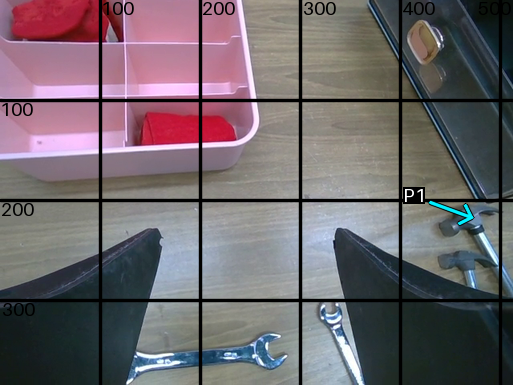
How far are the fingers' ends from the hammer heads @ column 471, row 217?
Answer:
Around 13.7 in to the hammer heads @ column 471, row 217.
